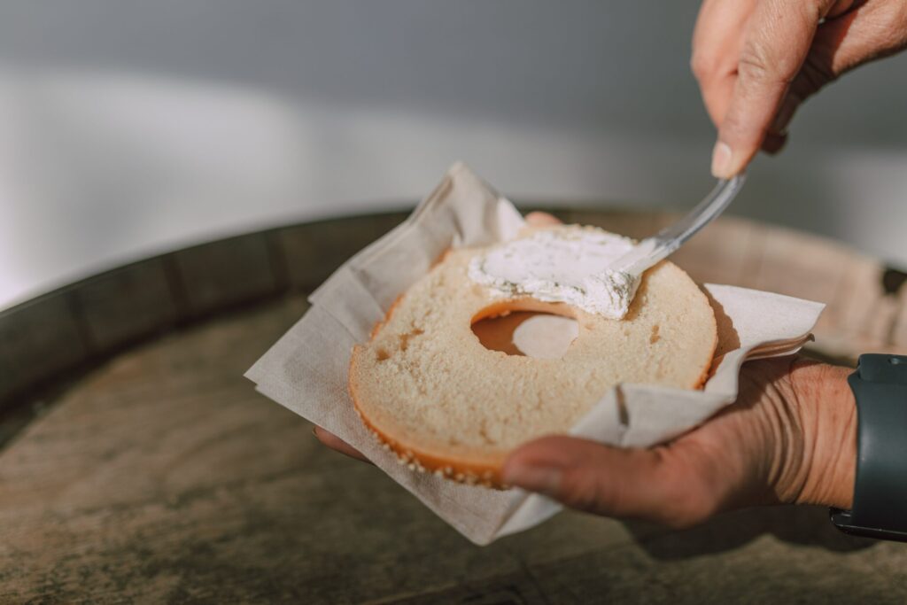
the bagel at <504, 389> observed depth (m): 0.224
farther one between pixel <280, 447> and pixel <421, 322>: pixel <280, 447>
direct distance pixel <63, 348>–the bagel at <504, 389> (m): 0.211
